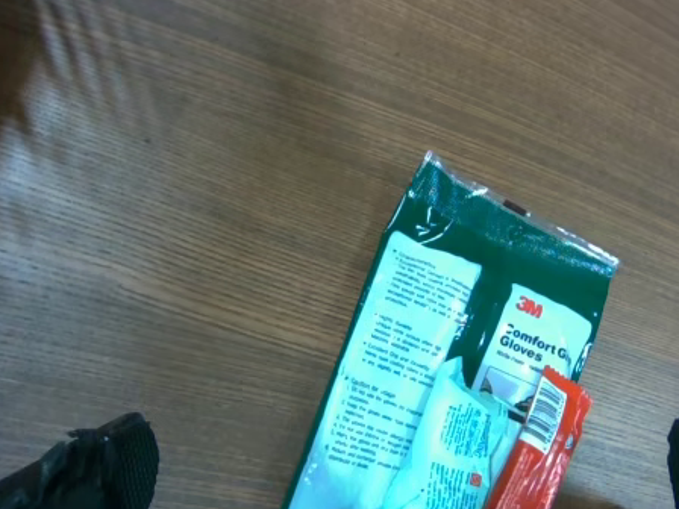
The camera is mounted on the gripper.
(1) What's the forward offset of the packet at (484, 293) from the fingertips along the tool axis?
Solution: 16 cm
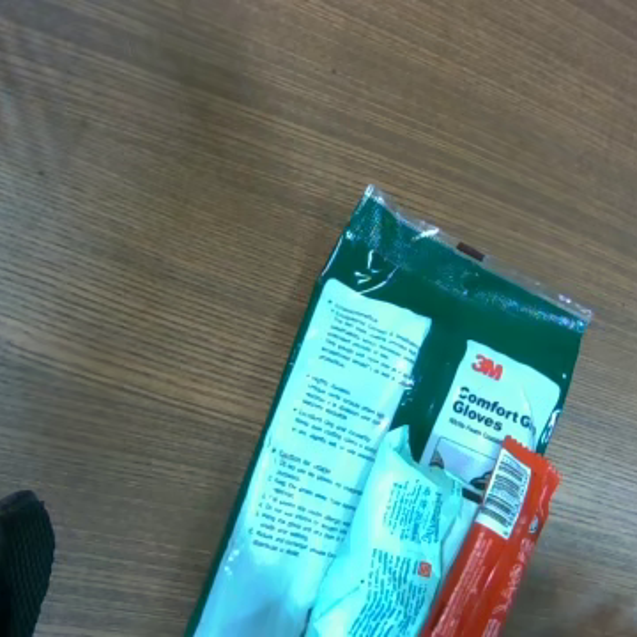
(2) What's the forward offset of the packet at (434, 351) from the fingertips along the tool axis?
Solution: 16 cm
